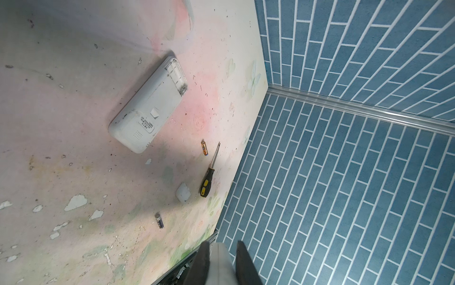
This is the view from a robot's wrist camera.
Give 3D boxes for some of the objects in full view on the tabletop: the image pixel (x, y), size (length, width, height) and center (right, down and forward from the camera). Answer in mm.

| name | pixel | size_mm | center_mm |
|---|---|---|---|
| white plastic battery cover | [136, 126] | [133, 50, 17] | [-104, -51, 226] |

